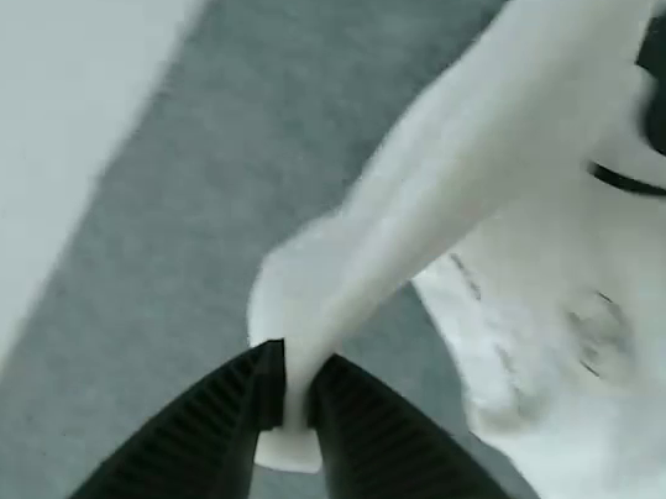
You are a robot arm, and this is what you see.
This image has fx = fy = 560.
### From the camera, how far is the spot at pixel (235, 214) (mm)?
Around 322 mm.

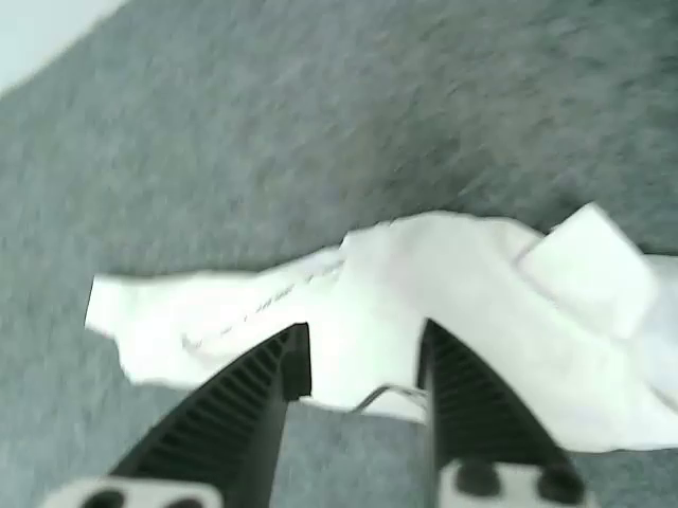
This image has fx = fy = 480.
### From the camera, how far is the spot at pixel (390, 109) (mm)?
Around 340 mm.

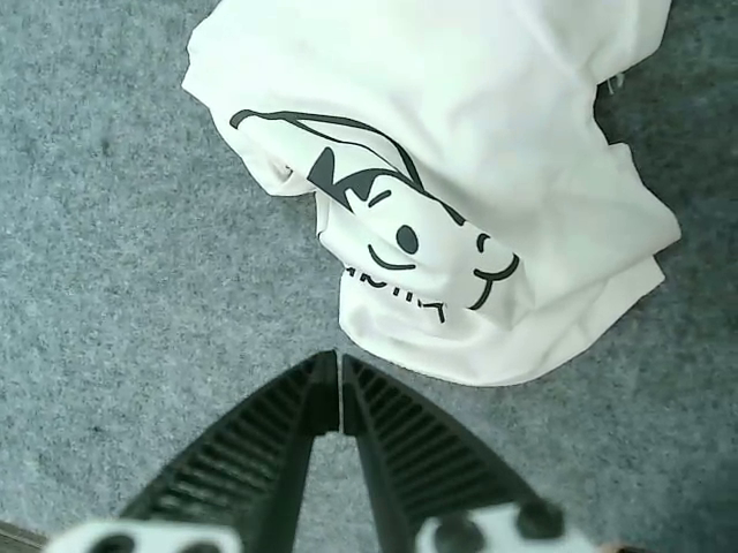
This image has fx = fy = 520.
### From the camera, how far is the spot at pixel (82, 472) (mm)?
Around 303 mm.

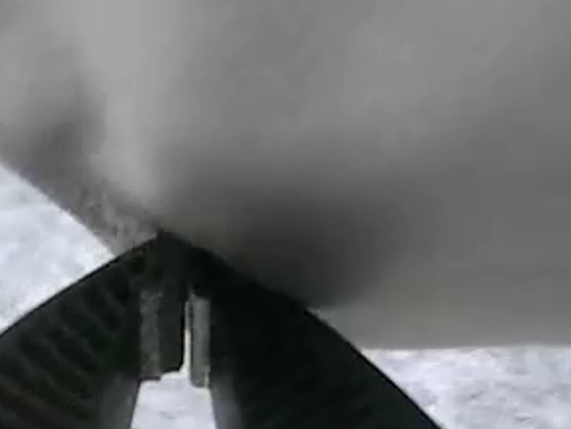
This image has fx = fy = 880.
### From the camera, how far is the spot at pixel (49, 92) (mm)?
Around 123 mm.

